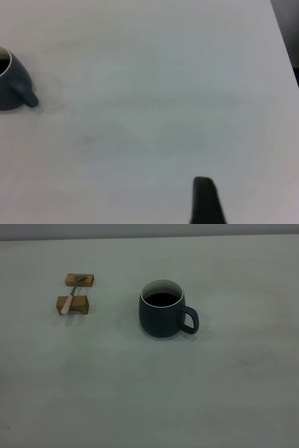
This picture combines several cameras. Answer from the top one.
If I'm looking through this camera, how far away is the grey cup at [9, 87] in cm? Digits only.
49.7

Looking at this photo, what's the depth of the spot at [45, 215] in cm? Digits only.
45.9

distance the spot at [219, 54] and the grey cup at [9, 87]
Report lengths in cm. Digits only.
41.7

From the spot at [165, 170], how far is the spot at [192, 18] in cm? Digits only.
37.8

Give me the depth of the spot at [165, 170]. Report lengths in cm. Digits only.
50.4

